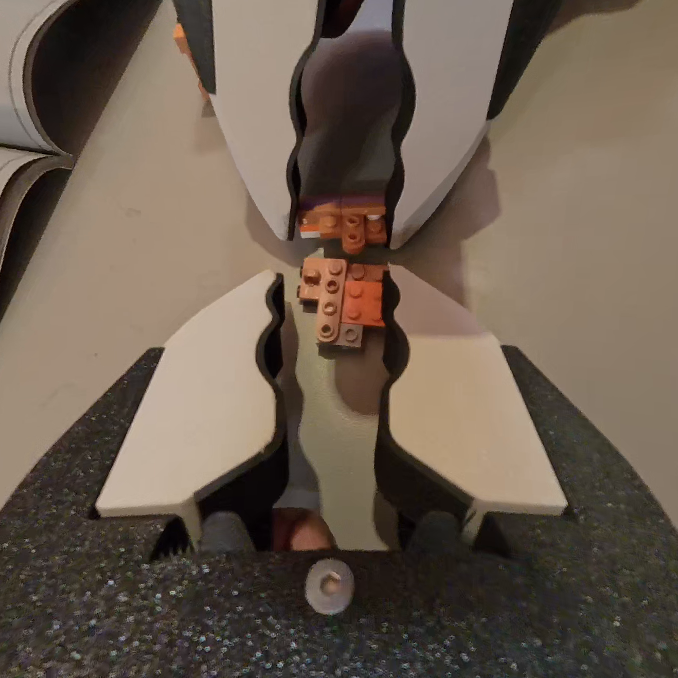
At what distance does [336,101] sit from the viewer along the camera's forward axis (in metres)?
0.178

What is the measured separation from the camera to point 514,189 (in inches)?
6.37

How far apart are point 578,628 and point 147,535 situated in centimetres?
5.5

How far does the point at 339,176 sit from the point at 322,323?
0.224 feet

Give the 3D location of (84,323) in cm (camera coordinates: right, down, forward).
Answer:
(-10.1, -0.8, 16.2)

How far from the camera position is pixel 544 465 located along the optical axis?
70mm

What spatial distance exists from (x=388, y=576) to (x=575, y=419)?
1.84 inches

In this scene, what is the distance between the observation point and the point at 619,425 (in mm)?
141

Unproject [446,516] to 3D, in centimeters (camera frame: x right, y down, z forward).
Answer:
(1.6, 2.5, 6.3)

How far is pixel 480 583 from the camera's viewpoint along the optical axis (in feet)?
0.174

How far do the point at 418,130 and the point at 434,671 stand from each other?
11.9 centimetres

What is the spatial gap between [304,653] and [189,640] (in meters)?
0.013

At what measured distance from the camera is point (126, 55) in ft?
0.631

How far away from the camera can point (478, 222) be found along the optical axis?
16.0cm

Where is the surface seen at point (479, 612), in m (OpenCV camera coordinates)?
(0.016, 0.031, 0.051)

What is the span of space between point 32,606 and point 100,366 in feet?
0.390

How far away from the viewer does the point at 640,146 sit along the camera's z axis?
162 millimetres

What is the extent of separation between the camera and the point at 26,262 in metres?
0.170
